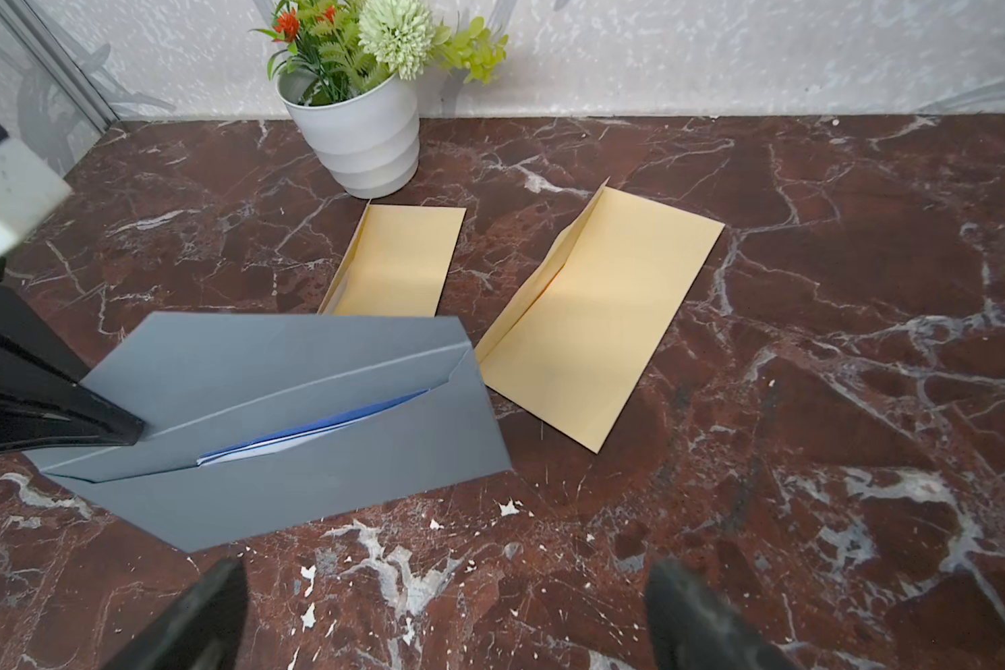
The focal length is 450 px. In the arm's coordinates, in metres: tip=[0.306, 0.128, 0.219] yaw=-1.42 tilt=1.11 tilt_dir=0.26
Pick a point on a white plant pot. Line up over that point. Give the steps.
White plant pot: pixel (363, 136)
Going straight down, the gripper lands at: (523, 644)
Gap right in the image ≈ -0.105 m
Gap up in the image ≈ 0.356 m
Image right, in the arm's axes = (cos(yaw), sin(yaw)) = (cos(-1.42), sin(-1.42)) = (0.150, -0.989)
Image up, in the arm's axes = (-sin(yaw), cos(yaw)) = (0.989, 0.150)
Move = gap right × image right + gap up × image up = -0.105 × (0.150, -0.989) + 0.356 × (0.989, 0.150) = (0.336, 0.157) m
Goal = tip + move = (0.306, 0.128) + (0.336, 0.157) = (0.642, 0.285) m
Length of the move = √(0.336² + 0.157²) = 0.371 m
Lined up before the move (within 0.02 m)? 0.371 ≥ 0.02, so no
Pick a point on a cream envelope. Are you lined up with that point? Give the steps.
Cream envelope: pixel (398, 262)
Going straight down, the gripper lands at: (523, 644)
Gap right in the image ≈ -0.092 m
Gap up in the image ≈ 0.282 m
Image right, in the arm's axes = (cos(yaw), sin(yaw)) = (cos(-1.42), sin(-1.42)) = (0.150, -0.989)
Image up, in the arm's axes = (-sin(yaw), cos(yaw)) = (0.989, 0.150)
Move = gap right × image right + gap up × image up = -0.092 × (0.150, -0.989) + 0.282 × (0.989, 0.150) = (0.265, 0.133) m
Goal = tip + move = (0.306, 0.128) + (0.265, 0.133) = (0.571, 0.261) m
Length of the move = √(0.265² + 0.133²) = 0.297 m
Lined up (within 0.02 m)? 0.297 ≥ 0.02, so no
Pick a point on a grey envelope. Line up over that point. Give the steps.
Grey envelope: pixel (301, 472)
Going straight down, the gripper lands at: (523, 644)
Gap right in the image ≈ -0.112 m
Gap up in the image ≈ 0.071 m
Image right, in the arm's axes = (cos(yaw), sin(yaw)) = (cos(-1.42), sin(-1.42)) = (0.150, -0.989)
Image up, in the arm's axes = (-sin(yaw), cos(yaw)) = (0.989, 0.150)
Move = gap right × image right + gap up × image up = -0.112 × (0.150, -0.989) + 0.071 × (0.989, 0.150) = (0.053, 0.121) m
Goal = tip + move = (0.306, 0.128) + (0.053, 0.121) = (0.359, 0.249) m
Length of the move = √(0.053² + 0.121²) = 0.132 m
Lined up before the move (within 0.02 m)? 0.132 ≥ 0.02, so no
